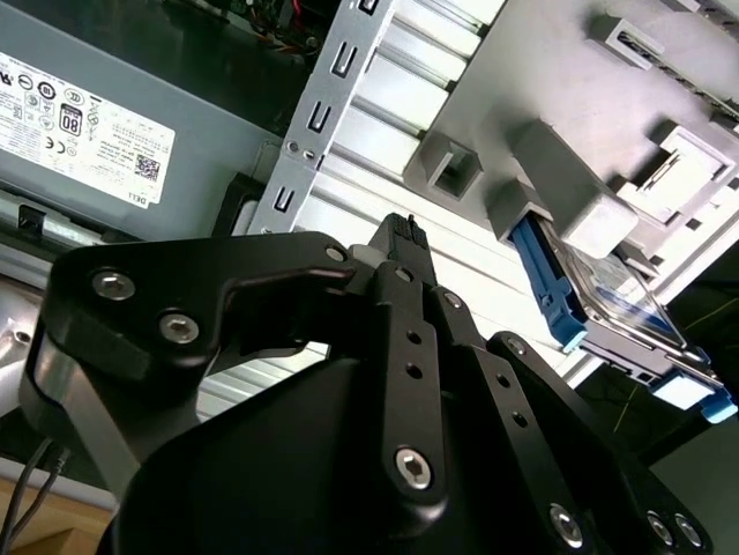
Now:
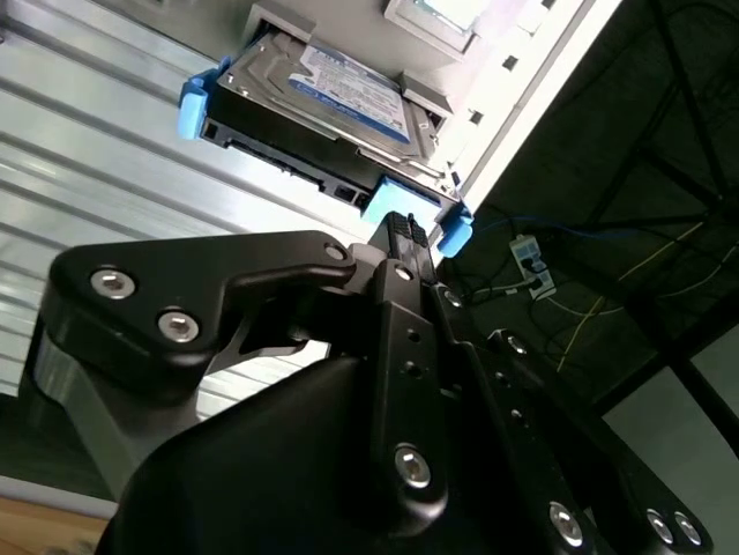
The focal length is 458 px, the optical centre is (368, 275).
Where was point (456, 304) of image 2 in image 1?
on the gripper
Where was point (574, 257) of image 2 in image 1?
hidden
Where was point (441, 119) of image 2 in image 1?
[650, 277]
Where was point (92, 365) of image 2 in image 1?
on the gripper
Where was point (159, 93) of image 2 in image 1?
hidden
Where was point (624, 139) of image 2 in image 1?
hidden
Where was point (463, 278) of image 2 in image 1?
hidden
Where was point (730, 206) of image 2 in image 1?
out of view
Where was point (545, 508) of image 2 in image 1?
on the gripper
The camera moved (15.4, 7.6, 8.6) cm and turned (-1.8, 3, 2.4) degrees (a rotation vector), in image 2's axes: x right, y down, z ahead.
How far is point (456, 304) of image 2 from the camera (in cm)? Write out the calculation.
Match in image 1: it moves with the camera, so can't triangulate
Estimated depth ≈ 12.6 cm
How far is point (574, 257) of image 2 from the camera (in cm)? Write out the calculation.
Match in image 1: hidden, so can't triangulate
Estimated depth ≈ 134.1 cm
